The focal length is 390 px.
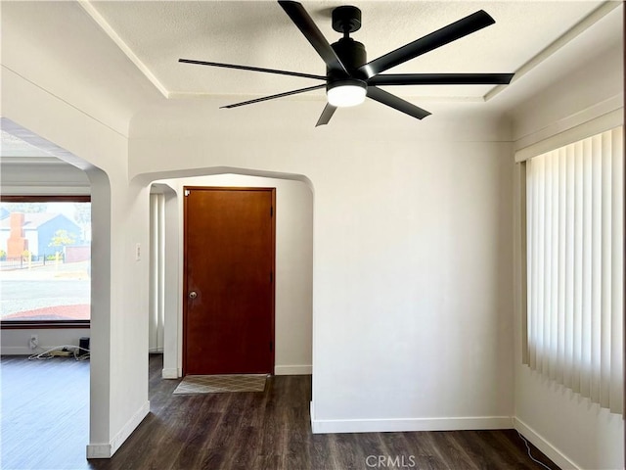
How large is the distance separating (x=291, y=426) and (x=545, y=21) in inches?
123

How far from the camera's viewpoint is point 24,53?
181 cm

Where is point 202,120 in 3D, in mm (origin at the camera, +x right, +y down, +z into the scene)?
(-859, -890, 3010)

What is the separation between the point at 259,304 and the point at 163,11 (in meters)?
3.13

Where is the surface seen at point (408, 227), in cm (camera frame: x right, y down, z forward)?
(76, -6, 308)

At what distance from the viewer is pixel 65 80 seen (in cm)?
216

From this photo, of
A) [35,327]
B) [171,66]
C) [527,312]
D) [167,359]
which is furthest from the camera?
[35,327]

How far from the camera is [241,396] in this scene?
3703mm

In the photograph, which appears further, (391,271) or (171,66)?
(391,271)

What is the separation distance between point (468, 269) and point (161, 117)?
2.68 m

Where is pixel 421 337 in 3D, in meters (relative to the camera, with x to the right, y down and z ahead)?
(0.86, 0.81, 3.05)

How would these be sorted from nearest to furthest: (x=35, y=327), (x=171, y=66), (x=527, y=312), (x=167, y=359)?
1. (x=171, y=66)
2. (x=527, y=312)
3. (x=167, y=359)
4. (x=35, y=327)

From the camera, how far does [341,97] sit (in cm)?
167

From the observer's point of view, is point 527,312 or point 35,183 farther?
point 35,183

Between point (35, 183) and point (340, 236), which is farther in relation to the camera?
point (35, 183)

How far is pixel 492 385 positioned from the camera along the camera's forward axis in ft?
10.1

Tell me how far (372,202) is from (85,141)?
2023 mm

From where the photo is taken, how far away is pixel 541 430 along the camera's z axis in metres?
2.74

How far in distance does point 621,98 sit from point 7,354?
6.62 m

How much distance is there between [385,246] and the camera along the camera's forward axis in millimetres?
3062

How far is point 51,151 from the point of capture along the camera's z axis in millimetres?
2227

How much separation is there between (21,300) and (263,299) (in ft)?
11.1

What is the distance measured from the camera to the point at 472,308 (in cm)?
308
